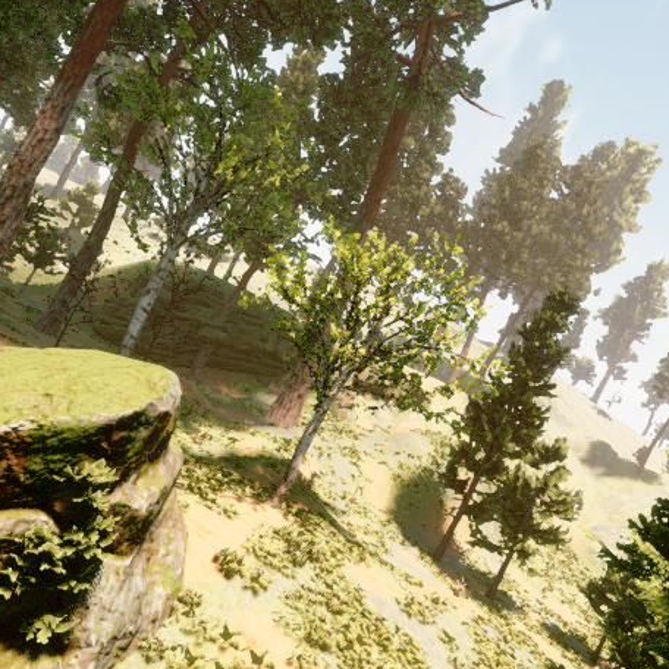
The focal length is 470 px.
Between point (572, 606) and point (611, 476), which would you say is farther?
point (611, 476)

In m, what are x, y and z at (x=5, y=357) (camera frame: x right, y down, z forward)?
(-5.25, 0.42, 8.03)

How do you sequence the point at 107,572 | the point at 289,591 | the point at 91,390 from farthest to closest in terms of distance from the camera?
the point at 289,591 > the point at 107,572 > the point at 91,390

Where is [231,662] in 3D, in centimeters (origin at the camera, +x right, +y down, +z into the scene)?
(-206, 659, 900)

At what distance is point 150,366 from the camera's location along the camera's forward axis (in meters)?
9.58

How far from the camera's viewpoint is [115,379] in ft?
26.6

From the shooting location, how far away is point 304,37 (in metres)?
25.8

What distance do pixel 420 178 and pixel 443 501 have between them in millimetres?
32312

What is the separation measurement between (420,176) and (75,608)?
4656 centimetres

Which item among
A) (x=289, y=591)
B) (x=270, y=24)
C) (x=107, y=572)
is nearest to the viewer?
(x=107, y=572)

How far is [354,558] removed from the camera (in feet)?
48.6

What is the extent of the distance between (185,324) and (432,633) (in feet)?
97.4

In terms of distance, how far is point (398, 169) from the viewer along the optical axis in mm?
49330

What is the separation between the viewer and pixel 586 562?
104ft

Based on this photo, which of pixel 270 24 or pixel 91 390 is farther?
pixel 270 24

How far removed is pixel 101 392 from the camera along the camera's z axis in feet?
24.7

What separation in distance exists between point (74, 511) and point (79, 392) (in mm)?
1863

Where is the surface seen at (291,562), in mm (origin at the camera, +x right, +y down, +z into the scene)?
(-1152, 6237, 12348)

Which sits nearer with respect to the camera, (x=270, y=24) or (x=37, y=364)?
(x=37, y=364)

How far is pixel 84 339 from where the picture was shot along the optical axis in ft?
102

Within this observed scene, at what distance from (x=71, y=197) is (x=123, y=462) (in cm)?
6306

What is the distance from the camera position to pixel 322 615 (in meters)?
11.3

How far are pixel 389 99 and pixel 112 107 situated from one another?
1962 centimetres
